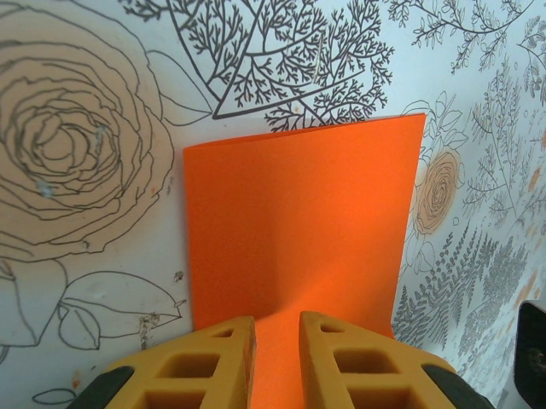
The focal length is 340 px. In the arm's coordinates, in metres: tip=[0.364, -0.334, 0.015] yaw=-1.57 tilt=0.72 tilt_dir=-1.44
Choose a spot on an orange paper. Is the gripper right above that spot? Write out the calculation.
Orange paper: pixel (299, 212)
Where the gripper would land: (266, 321)
Gap right in the picture ≈ 0.011 m
Gap up in the picture ≈ 0.032 m
Picture right, in the arm's axes = (cos(yaw), sin(yaw)) = (cos(-1.57), sin(-1.57)) = (0.001, -1.000)
Picture up, in the arm's axes = (-sin(yaw), cos(yaw)) = (1.000, 0.001)
Move = gap right × picture right + gap up × picture up = 0.011 × (0.001, -1.000) + 0.032 × (1.000, 0.001) = (0.032, -0.011) m
New position = tip + move = (0.364, -0.334) + (0.032, -0.011) = (0.396, -0.345) m
Distance to move = √(0.032² + (-0.011)²) = 0.034 m
Lined up (within 0.02 m)? 0.034 ≥ 0.02, so no
